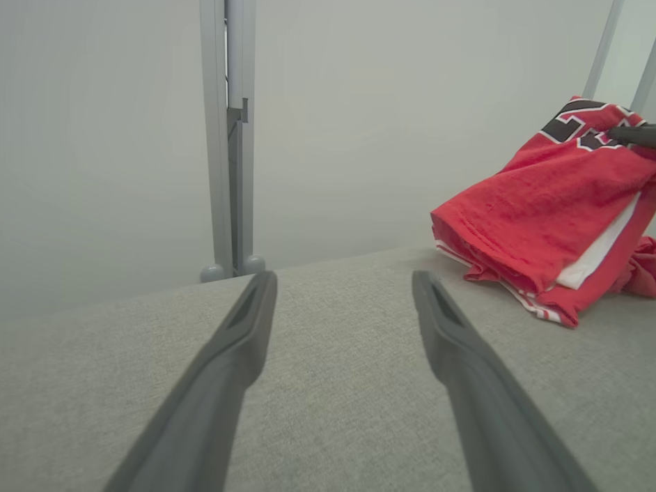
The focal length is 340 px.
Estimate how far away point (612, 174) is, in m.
0.286
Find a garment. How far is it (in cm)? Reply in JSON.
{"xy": [544, 206], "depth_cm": 31.2}
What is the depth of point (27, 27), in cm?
33.4
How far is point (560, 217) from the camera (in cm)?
31.1
